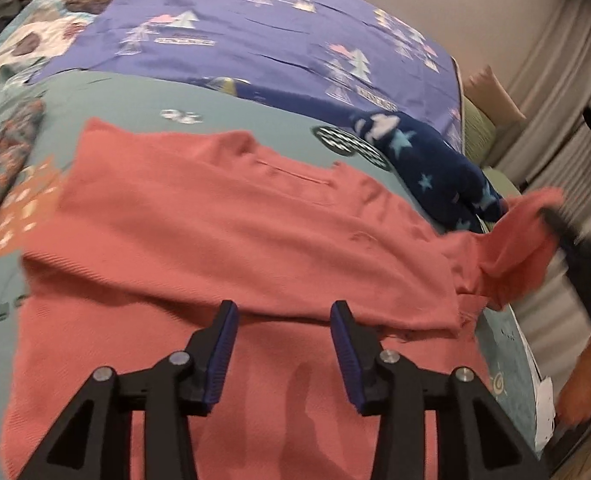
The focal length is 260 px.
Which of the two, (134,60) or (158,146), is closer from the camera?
(158,146)

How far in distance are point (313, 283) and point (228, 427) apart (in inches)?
4.16

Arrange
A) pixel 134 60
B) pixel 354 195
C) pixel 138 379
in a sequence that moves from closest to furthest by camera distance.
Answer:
pixel 138 379
pixel 354 195
pixel 134 60

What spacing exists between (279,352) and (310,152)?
0.234 metres

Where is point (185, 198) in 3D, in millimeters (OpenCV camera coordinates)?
(-77, -29, 173)

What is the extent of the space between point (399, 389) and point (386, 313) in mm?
123

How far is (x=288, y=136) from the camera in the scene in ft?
0.992

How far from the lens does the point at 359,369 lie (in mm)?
74

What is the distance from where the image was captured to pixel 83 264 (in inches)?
4.35

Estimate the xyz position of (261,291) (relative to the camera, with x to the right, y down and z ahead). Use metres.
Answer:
(-0.020, 0.030, 0.153)

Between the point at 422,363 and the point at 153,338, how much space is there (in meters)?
0.173

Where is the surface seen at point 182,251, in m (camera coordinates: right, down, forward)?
(-0.066, 0.007, 0.146)

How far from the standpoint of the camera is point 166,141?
20.0 cm

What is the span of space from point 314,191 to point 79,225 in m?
0.196

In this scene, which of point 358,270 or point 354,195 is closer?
point 358,270

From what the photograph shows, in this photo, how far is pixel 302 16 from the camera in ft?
2.133

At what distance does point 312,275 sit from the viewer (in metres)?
0.178

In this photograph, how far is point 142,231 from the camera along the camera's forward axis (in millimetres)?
142

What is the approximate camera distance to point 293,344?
0.138 m

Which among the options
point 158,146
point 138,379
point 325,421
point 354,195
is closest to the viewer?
point 138,379

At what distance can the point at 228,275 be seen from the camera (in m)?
0.150

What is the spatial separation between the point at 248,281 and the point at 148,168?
116 millimetres

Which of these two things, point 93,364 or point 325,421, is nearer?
point 93,364
